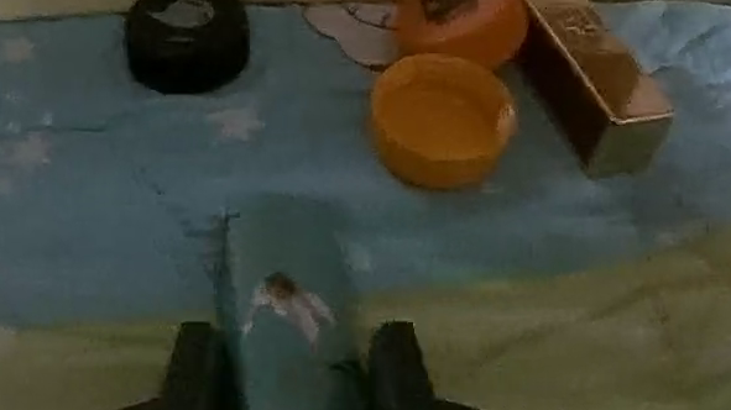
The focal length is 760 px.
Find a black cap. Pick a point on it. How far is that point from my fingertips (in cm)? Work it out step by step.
Where the fingertips would meet: at (299, 346), depth ~ 13.1 cm
Black cap: at (188, 30), depth ~ 17.0 cm
Ahead = object depth - fingertip depth = 17.0 - 13.1 = 3.9 cm
Right of the fingertips ~ -2.5 cm
Down from the fingertips ~ -6.2 cm
Distance = sqrt(ahead**2 + right**2 + down**2) = sqrt(3.9**2 + (-2.5)**2 + (-6.2)**2) = 7.7 cm
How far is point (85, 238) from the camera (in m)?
0.14
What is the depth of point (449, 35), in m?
0.17
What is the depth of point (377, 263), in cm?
14.2
